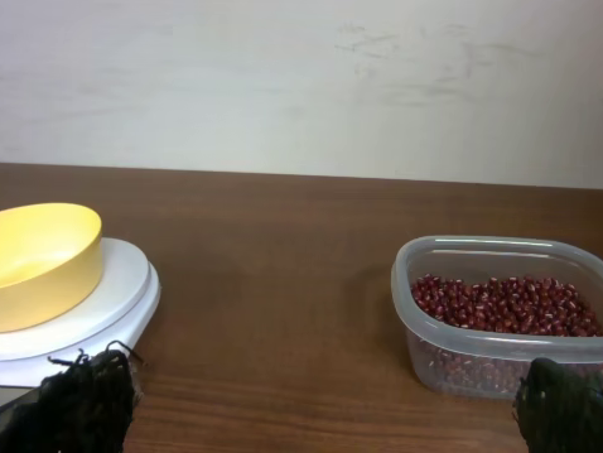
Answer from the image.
In which horizontal direction in the image should the gripper be moved to increase its clearance from the pale yellow bowl at (15,259)?
=> Right
Determine whether a 100 mm forward translation of the gripper leaves the fingertips short of the point level with the pale yellow bowl at (15,259). Return a boolean.
=> True
